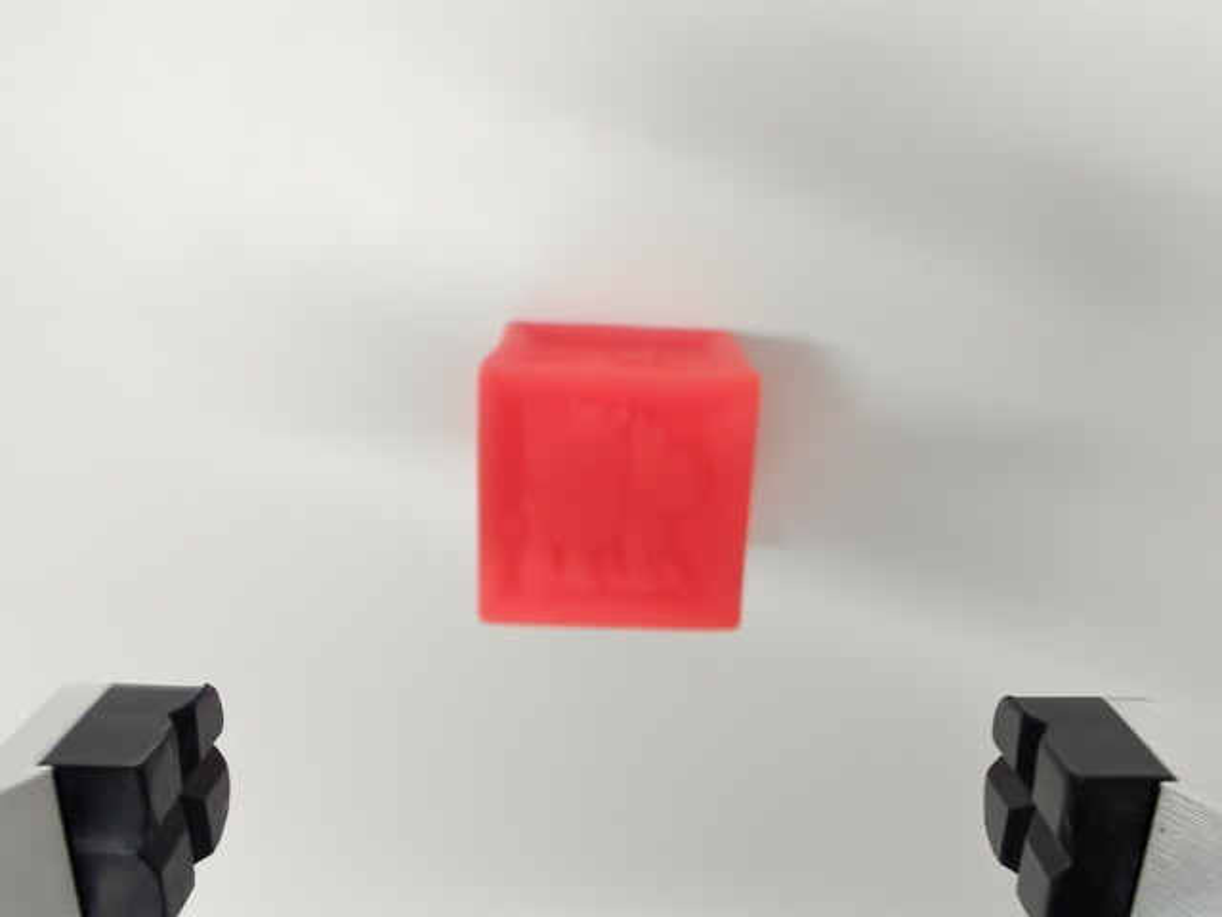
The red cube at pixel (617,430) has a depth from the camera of 0.188 metres.
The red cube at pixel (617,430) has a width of 0.053 metres.
